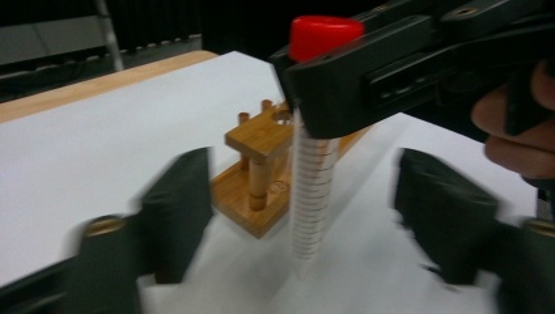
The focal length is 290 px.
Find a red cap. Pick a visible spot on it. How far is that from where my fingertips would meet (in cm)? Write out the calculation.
Where the fingertips would meet: pixel (301, 176), depth ~ 11.4 cm
Red cap: pixel (321, 33), depth ~ 7.1 cm
Forward = object depth - fingertip depth = 7.1 - 11.4 = -4.3 cm
Right of the fingertips ~ 0.1 cm
Down from the fingertips ~ -3.8 cm
Straight-line distance = sqrt(forward**2 + right**2 + down**2) = sqrt((-4.3)**2 + 0.1**2 + (-3.8)**2) = 5.7 cm
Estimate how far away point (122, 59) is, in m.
2.030
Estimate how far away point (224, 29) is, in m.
1.316
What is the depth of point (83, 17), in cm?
143.8
